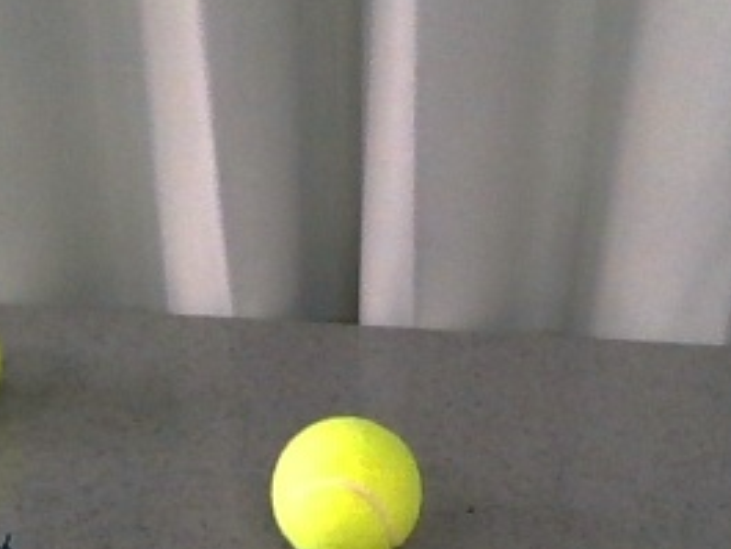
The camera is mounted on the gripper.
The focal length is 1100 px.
Q1. How far away from the viewer does pixel column 691, row 282 sit? Reply in plain English.
A1. The depth at pixel column 691, row 282 is 26.9 in.

Q2. How far away from the viewer does pixel column 666, row 420 sit? Reply in plain English.
A2. The depth at pixel column 666, row 420 is 24.3 in.

Q3. How far away from the viewer does pixel column 103, row 100 sit? Reply in plain English.
A3. The depth at pixel column 103, row 100 is 26.7 in.

Q4. How far away from the viewer does pixel column 128, row 307 sit? Reply in plain English.
A4. The depth at pixel column 128, row 307 is 28.4 in.

Q5. How far away from the viewer does pixel column 693, row 506 sit? Reply in plain English.
A5. The depth at pixel column 693, row 506 is 21.5 in.

